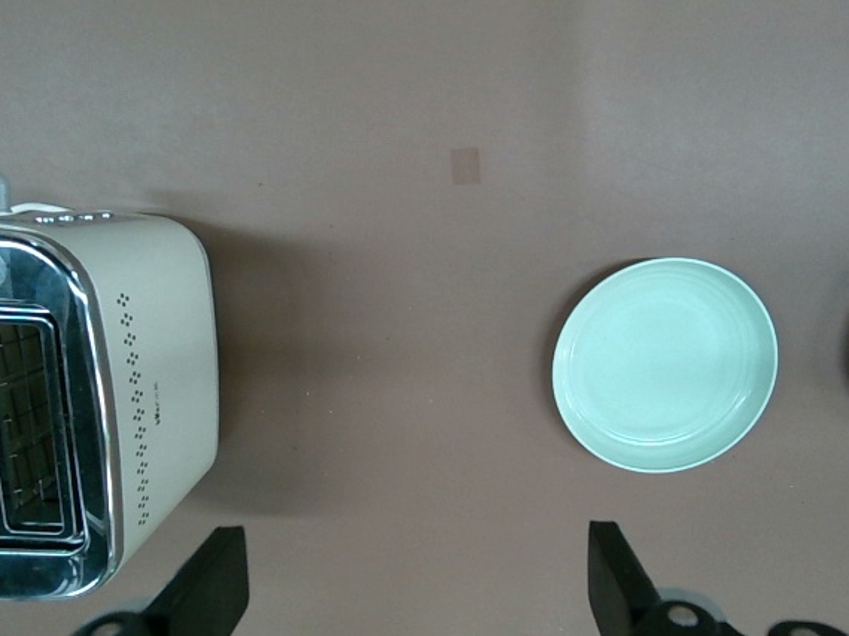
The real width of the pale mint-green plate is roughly 0.199 m.
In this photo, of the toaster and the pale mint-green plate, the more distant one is the pale mint-green plate.
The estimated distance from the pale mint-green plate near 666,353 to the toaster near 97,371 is 0.443 m.
